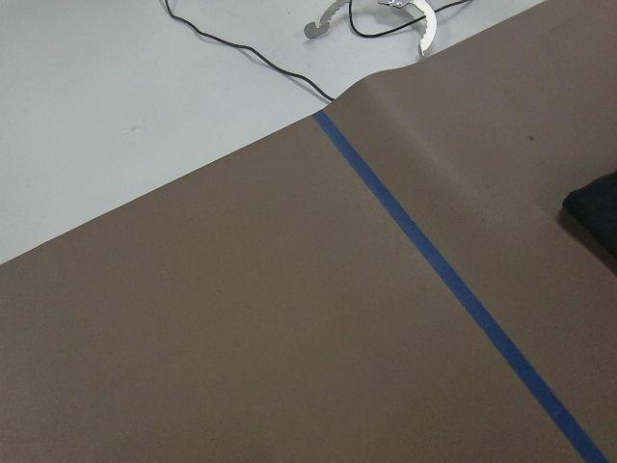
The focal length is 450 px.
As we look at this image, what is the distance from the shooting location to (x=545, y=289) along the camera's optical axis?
10.94 inches

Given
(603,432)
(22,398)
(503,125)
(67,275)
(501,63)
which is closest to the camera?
(603,432)

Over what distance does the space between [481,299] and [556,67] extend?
0.223 meters

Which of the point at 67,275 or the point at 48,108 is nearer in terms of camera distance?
the point at 67,275

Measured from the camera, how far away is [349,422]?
0.255 m

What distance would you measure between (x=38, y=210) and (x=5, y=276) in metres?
0.183

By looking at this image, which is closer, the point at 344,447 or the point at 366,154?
the point at 344,447

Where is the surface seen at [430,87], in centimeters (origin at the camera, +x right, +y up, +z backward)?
(10.1, 12.2, -37.3)

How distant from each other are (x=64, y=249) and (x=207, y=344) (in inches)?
5.53

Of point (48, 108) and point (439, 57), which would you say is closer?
point (439, 57)

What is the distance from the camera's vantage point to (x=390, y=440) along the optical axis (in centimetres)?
24.8

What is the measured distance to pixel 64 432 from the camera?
0.271 metres

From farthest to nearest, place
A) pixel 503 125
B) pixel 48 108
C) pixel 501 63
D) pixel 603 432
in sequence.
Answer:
pixel 48 108 > pixel 501 63 > pixel 503 125 > pixel 603 432

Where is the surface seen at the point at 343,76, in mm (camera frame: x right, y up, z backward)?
(42, 191, -544)

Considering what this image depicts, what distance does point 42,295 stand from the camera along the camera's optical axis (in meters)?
0.318

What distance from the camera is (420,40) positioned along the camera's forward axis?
1.829ft

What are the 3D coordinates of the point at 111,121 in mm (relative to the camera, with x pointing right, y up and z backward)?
(-240, 138, -545)

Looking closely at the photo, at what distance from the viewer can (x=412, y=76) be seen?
0.380 metres

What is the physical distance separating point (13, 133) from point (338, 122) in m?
0.432

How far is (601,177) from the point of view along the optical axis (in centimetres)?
31.3

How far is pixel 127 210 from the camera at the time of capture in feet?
1.132

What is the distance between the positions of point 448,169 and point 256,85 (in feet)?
1.013

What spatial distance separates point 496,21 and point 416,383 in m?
0.502
